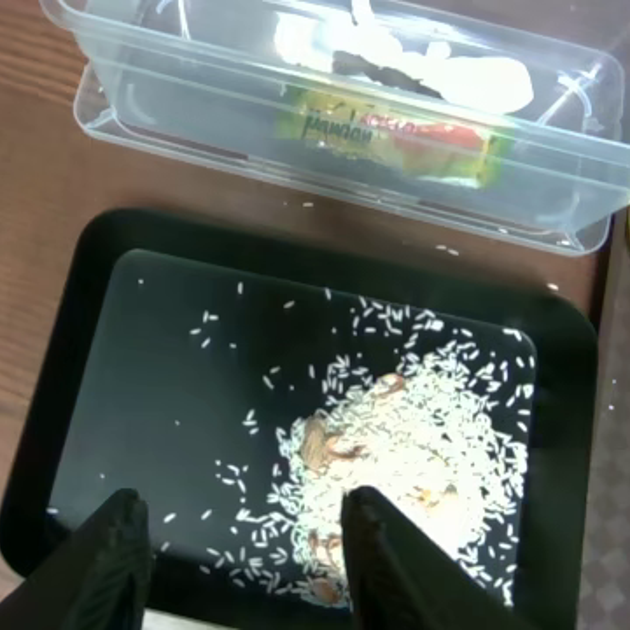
the black tray at (154, 259) side relative to gripper (left/right) - Left.
the black tray at (154, 259) distance along gripper axis - 9.5 in.
